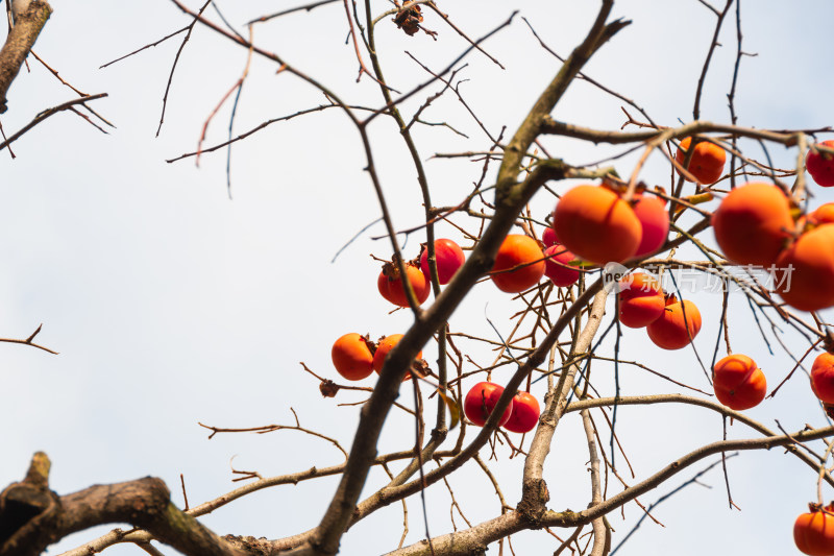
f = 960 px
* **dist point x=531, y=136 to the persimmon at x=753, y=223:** 21 cm
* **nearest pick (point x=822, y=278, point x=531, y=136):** point x=822, y=278
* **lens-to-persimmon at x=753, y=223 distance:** 77 cm
